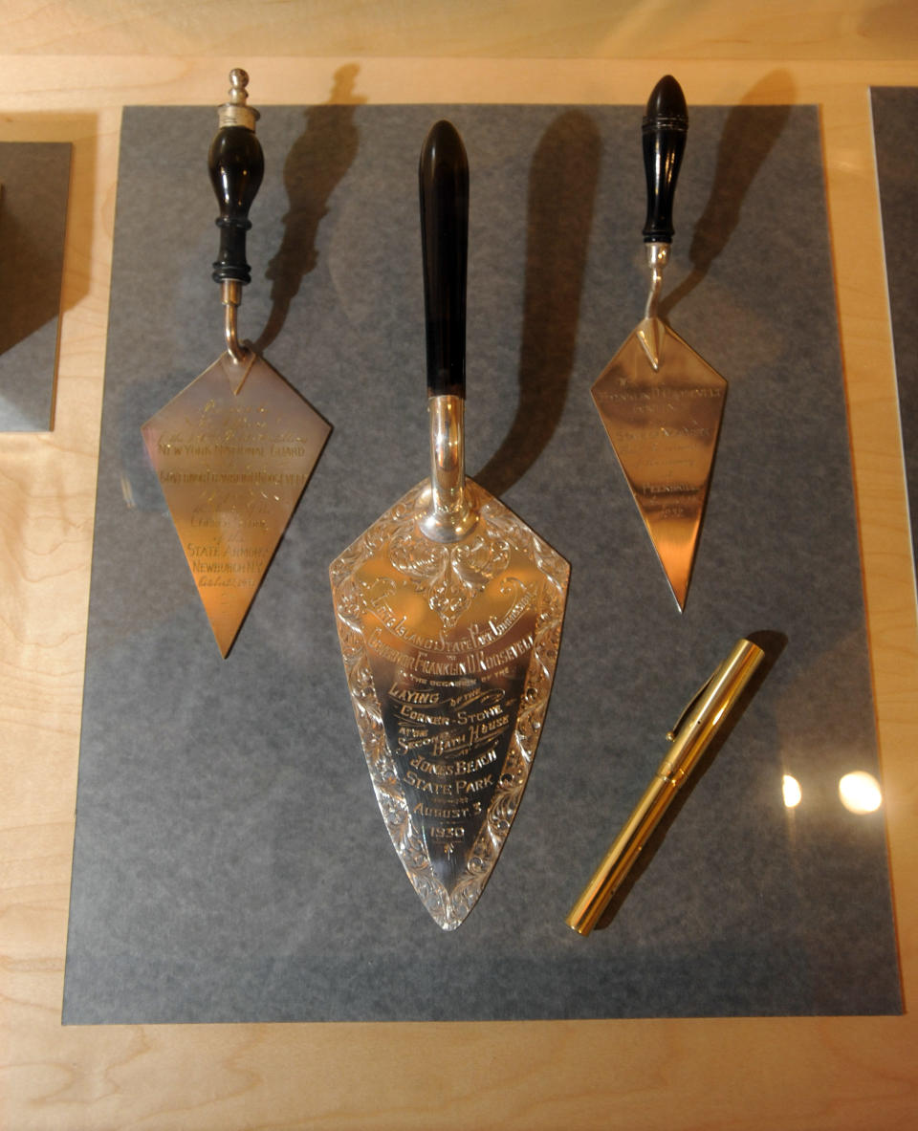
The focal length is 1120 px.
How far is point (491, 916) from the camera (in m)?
0.44
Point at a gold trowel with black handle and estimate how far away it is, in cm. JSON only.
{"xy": [235, 413], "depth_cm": 48.2}
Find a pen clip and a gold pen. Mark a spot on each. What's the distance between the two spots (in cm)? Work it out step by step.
Pen clip: pixel (693, 704), depth ≈ 45.3 cm
Gold pen: pixel (666, 779), depth ≈ 44.4 cm
Offset in the image plane ≈ 3.2 cm
Depth offset = 45.3 - 44.4 = 0.9 cm
Straight-line distance = sqrt(offset in the image plane^2 + depth offset^2) = sqrt(3.2^2 + 0.9^2) = 3.3 cm
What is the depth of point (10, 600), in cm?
47.0
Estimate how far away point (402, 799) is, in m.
0.45
